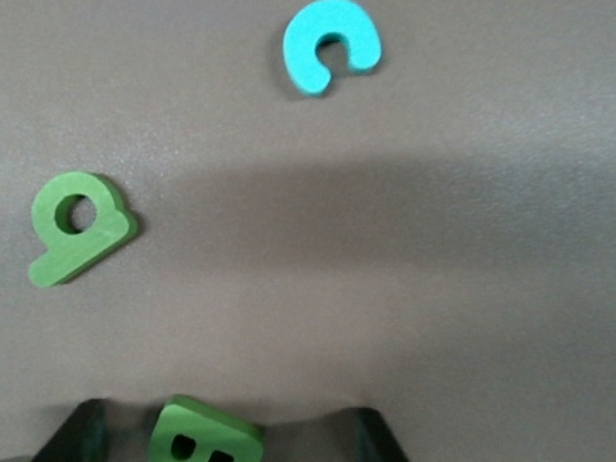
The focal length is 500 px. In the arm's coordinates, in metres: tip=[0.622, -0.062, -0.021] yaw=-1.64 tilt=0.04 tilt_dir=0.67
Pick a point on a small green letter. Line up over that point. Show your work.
Small green letter: at (203, 447)
Where the gripper would land: (230, 436)
Offset right in the picture ≈ -0.006 m
Offset up in the picture ≈ 0.008 m (as if seen from straight overhead; perspective puts the point's pixel below the landing spot)
Picture right, in the arm's axes = (cos(yaw), sin(yaw)) = (cos(-1.64), sin(-1.64)) = (-0.069, -0.998)
Picture up, in the arm's axes = (-sin(yaw), cos(yaw)) = (0.998, -0.069)
Move = offset right * picture right + offset up * picture up = -0.006 * (-0.069, -0.998) + 0.008 * (0.998, -0.069) = (0.008, 0.005) m
Goal = tip + move = (0.622, -0.062) + (0.008, 0.005) = (0.630, -0.057) m
Length of the move = sqrt(0.008^2 + 0.005^2) = 0.009 m
Lined up before the move (within 0.02 m)? 0.009 < 0.02, so yes
